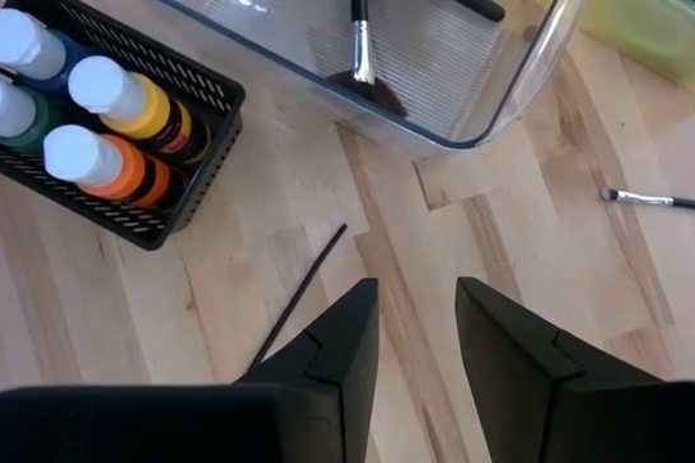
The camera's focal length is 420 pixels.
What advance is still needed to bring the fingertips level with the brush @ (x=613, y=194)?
20.1 cm.
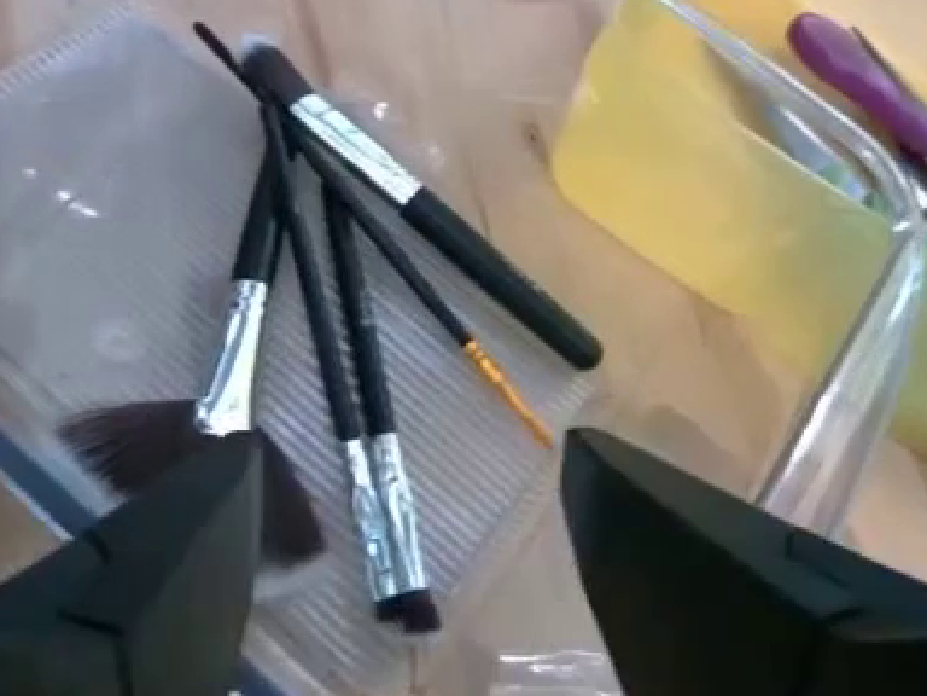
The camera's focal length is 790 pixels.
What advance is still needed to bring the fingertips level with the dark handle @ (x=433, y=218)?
14.8 cm.
